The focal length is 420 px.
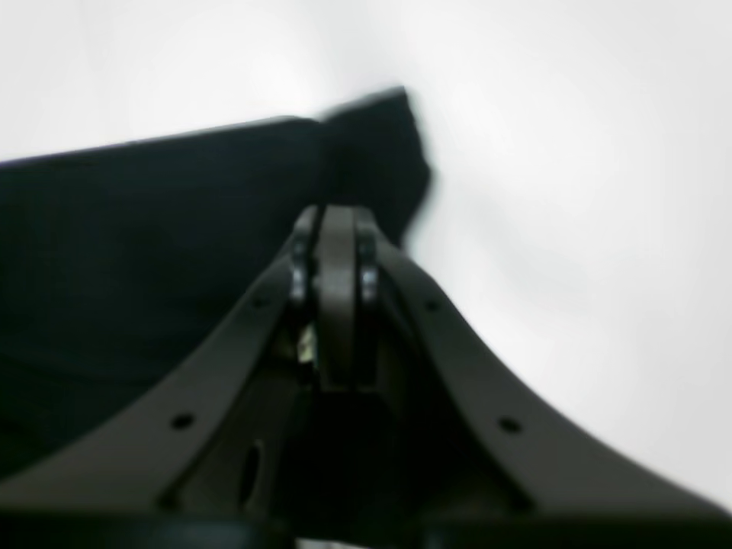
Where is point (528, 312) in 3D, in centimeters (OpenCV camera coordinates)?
(7.8, 1.8, 20.5)

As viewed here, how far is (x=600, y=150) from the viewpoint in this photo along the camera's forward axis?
0.663ft

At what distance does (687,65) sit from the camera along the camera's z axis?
201 millimetres

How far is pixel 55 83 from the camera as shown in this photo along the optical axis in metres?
0.194

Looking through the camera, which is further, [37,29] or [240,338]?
[37,29]

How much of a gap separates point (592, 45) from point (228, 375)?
221 millimetres

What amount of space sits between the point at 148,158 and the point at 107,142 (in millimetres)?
24

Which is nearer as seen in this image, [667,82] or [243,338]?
[243,338]

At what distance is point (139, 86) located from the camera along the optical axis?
0.195m

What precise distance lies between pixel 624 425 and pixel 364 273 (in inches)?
7.25

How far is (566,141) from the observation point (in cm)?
20.1

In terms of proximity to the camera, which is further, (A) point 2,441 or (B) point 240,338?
(A) point 2,441

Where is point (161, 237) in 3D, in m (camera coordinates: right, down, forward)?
(-0.091, -0.016, 0.182)

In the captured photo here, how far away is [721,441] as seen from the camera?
0.211 metres

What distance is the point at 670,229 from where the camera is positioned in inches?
8.07

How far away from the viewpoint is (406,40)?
0.197 meters

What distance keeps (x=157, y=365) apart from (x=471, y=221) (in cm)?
16.0

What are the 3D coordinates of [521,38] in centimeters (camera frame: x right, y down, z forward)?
(7.2, -11.0, 19.8)

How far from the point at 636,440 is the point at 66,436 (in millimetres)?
273

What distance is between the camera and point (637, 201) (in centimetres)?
20.4

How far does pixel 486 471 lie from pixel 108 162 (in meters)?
0.213
